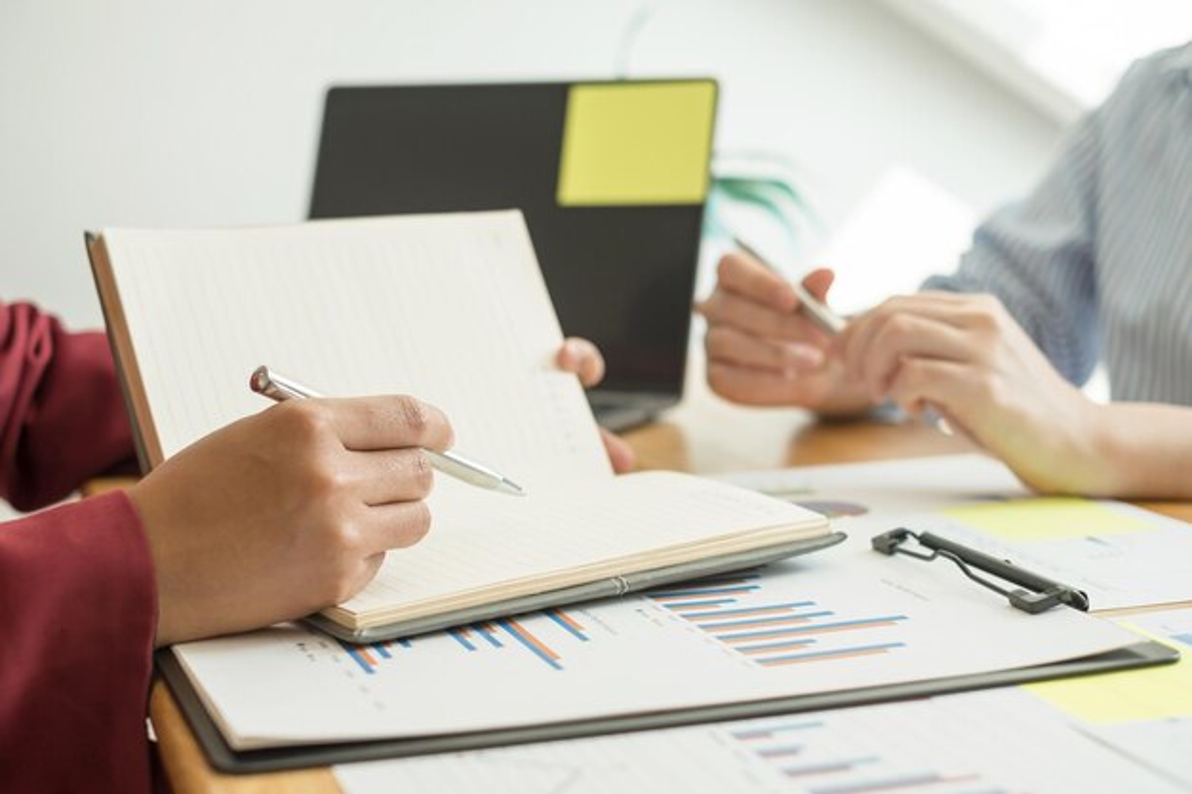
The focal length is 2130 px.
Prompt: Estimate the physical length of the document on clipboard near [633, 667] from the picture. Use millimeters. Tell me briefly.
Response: About 319 mm, I think.

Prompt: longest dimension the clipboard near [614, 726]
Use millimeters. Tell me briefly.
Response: I'd put the clipboard near [614, 726] at 295 mm.

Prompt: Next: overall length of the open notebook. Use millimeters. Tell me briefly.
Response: 313 mm.

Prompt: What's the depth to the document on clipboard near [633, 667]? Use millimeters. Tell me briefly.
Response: Close to 678 mm.

